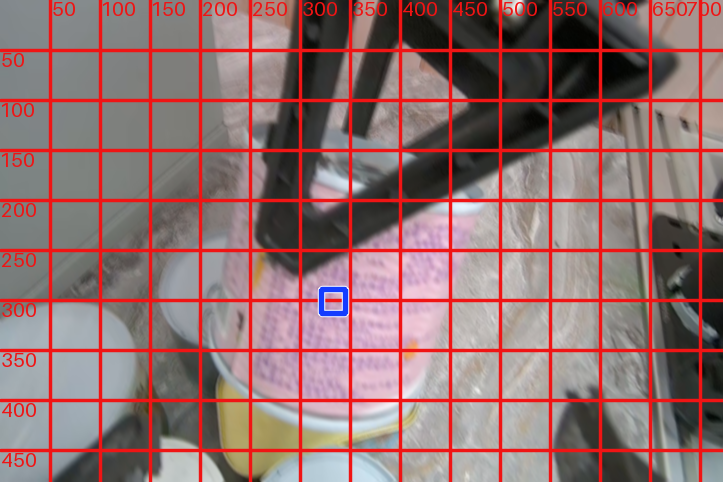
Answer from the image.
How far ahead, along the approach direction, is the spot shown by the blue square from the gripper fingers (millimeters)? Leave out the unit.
21
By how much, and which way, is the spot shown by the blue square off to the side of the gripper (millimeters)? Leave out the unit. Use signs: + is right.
-3
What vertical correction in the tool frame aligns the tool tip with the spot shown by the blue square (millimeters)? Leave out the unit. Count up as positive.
19
